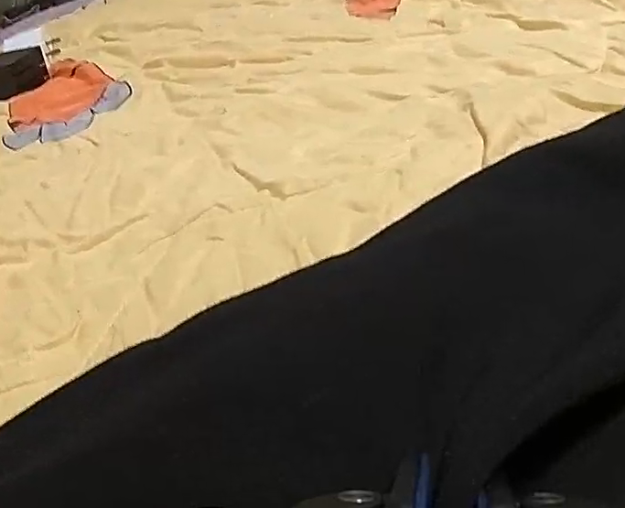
Question: What's the camera depth reading for the point at x=326, y=64?
(A) 22 cm
(B) 44 cm
Answer: B

Question: If I'm looking through this camera, how far away is the point at x=339, y=362?
(A) 18 cm
(B) 79 cm
(C) 38 cm
Answer: A

Question: What's nearer the camera in this picture, the point at x=55, y=263 or the point at x=593, y=82?
(A) the point at x=593, y=82
(B) the point at x=55, y=263
Answer: B

Question: Tell which is farther away: the point at x=52, y=276 or the point at x=460, y=71.
(A) the point at x=52, y=276
(B) the point at x=460, y=71
Answer: B

Question: what depth is the point at x=186, y=192 at
(A) 34 cm
(B) 18 cm
Answer: A

